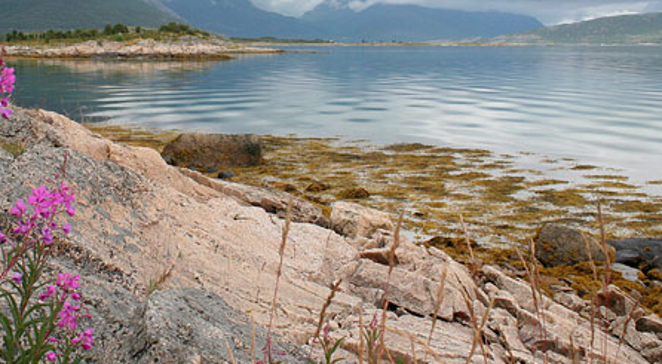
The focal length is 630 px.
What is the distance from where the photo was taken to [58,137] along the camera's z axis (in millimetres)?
10964

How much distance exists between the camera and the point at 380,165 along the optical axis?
2430cm

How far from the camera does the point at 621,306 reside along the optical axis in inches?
431

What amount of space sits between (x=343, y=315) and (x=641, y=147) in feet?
85.5

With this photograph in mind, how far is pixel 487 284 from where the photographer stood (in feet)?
35.9

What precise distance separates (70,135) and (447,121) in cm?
2776

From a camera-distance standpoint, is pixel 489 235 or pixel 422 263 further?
pixel 489 235

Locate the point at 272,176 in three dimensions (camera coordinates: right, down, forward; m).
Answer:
(-2.09, -0.23, 22.00)

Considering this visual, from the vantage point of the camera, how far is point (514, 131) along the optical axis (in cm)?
3304

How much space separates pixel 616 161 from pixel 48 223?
2602 centimetres

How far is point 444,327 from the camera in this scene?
24.9ft

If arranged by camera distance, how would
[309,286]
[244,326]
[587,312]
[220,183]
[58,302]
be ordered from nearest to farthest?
[58,302] → [244,326] → [309,286] → [587,312] → [220,183]

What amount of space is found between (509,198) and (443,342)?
14.0m

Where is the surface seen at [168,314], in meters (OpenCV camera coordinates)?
(-1.13, 0.90, 4.34)

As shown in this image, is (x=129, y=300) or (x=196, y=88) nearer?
(x=129, y=300)

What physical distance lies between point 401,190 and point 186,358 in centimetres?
1703

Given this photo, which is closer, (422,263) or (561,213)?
(422,263)

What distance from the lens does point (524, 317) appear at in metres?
8.58

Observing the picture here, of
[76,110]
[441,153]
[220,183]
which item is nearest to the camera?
[220,183]

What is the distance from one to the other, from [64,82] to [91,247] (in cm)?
5609

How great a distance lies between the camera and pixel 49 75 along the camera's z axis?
6625cm

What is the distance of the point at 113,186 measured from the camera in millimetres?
8407

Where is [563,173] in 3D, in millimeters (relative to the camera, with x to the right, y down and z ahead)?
(8118, -390, 23430)
